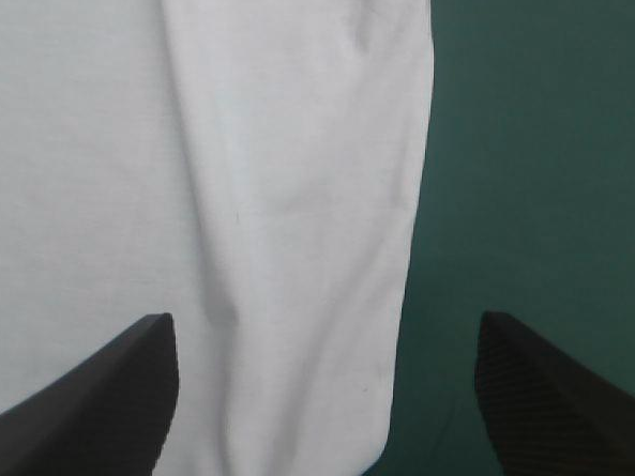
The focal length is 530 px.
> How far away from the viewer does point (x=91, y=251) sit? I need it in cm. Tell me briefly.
It's about 26.5 cm away.
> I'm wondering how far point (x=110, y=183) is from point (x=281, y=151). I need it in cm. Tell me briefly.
Roughly 8.6 cm.
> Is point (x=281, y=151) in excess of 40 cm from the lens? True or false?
False
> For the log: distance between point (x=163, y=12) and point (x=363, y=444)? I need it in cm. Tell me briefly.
About 23.4 cm.
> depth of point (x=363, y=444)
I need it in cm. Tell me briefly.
Maybe 25.9 cm.
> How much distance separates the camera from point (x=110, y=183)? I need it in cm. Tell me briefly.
Its depth is about 26.2 cm.
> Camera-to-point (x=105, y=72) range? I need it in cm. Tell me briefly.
Roughly 26.4 cm from the viewpoint.
